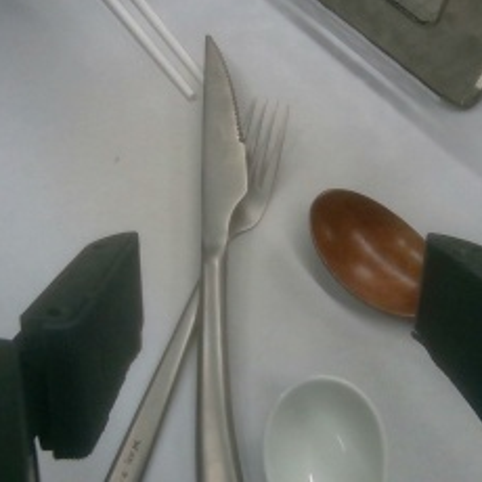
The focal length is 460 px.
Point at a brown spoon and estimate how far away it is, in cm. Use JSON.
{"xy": [369, 246], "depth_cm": 18.6}
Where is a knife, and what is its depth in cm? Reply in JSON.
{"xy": [225, 170], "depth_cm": 20.6}
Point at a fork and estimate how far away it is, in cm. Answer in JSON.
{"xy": [267, 122], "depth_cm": 23.8}
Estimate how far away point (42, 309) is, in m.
0.073
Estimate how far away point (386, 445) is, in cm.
15.5
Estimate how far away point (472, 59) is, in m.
0.212
